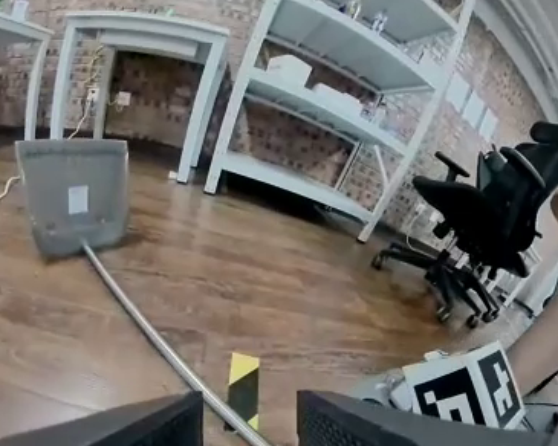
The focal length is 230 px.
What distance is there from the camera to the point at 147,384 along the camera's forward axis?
0.699ft

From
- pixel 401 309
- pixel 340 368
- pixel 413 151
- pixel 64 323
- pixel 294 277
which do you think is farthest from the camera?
pixel 413 151

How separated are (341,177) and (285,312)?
5.322ft

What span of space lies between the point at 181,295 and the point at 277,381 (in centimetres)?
24.4

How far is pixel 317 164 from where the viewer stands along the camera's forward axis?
1.856 meters

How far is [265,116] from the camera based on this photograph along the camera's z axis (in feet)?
5.406

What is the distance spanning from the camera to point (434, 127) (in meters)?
1.915

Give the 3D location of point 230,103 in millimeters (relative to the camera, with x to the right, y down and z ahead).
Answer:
(-200, -532, 990)

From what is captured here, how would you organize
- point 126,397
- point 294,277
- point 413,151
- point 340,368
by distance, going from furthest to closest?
point 413,151 > point 294,277 > point 340,368 > point 126,397

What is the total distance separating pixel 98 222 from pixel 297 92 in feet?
3.216

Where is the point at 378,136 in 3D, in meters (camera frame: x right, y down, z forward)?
(0.522, -0.471, 1.215)

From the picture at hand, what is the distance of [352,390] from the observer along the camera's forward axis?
1.115 ft

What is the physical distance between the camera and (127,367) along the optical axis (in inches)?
8.70

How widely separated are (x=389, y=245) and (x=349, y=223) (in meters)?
0.337

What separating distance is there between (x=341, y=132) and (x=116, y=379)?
1.943 metres

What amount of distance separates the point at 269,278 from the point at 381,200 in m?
1.072

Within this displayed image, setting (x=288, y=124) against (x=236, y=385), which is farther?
(x=288, y=124)

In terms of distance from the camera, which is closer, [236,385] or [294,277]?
[236,385]

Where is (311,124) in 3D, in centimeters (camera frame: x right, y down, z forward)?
(23.9, -73.2, 173.0)

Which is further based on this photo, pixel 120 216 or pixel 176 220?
pixel 176 220

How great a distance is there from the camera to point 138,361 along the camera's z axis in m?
0.237

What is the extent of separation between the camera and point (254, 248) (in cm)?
74.3

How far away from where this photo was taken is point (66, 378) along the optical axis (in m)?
0.166
